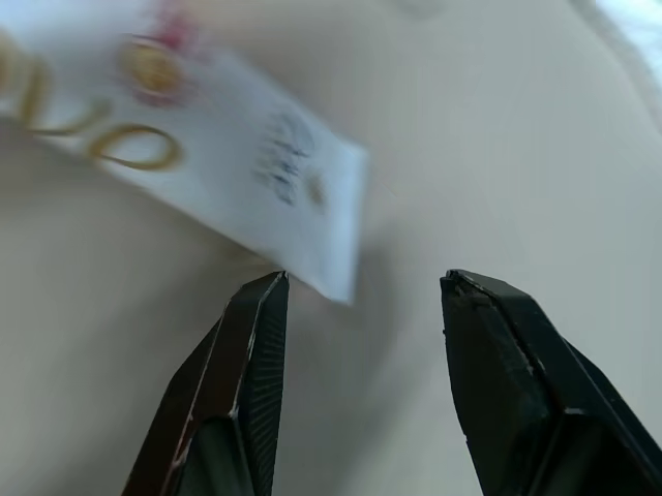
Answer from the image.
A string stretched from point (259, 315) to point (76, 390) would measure four centimetres.
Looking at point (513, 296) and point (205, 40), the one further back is point (205, 40).
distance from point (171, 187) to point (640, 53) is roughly thirty-seven centimetres
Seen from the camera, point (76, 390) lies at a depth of eight centimetres.
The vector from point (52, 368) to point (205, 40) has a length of nine centimetres.
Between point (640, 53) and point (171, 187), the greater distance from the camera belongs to point (640, 53).
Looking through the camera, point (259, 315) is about seven centimetres away.
